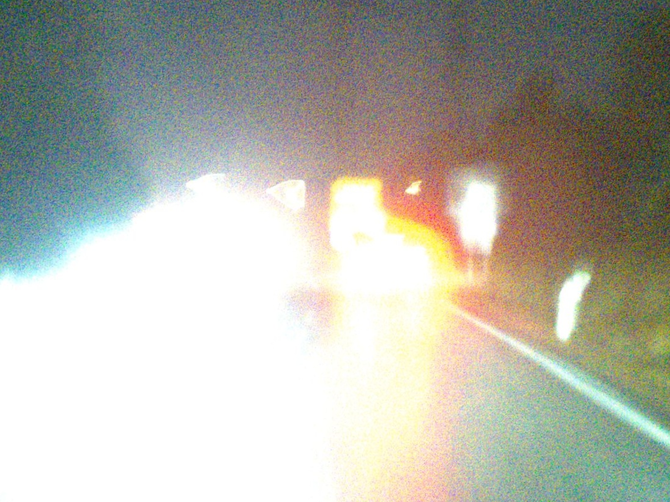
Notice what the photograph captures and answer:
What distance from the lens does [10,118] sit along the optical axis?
96.8ft

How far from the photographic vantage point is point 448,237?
118 ft

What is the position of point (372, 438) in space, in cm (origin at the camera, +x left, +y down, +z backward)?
(-31, 145, -803)

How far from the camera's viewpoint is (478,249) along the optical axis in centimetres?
3577

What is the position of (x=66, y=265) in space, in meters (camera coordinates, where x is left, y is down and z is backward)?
(9.21, 0.48, -35.13)

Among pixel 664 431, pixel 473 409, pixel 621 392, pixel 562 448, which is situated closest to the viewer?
pixel 562 448

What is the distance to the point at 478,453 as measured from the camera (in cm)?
734

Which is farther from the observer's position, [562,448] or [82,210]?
[82,210]

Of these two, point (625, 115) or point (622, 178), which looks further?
point (622, 178)

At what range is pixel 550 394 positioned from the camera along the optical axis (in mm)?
10188

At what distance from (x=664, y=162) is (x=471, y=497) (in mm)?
21940

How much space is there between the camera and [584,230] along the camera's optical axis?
114ft

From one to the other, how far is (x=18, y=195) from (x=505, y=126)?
16.5 metres

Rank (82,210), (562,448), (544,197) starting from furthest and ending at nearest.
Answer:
(82,210)
(544,197)
(562,448)

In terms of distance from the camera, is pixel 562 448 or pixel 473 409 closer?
pixel 562 448

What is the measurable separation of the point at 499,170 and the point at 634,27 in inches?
449

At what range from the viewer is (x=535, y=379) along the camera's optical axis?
38.1 ft

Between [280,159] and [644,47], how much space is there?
57.5 meters

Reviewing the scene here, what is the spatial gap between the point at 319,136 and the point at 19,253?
53.3 m

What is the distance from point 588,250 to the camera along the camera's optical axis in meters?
33.4

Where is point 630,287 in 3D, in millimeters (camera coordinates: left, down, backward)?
(-7764, 907, -25431)

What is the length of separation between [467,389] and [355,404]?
4.56 feet

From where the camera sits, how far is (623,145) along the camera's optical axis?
1064 inches
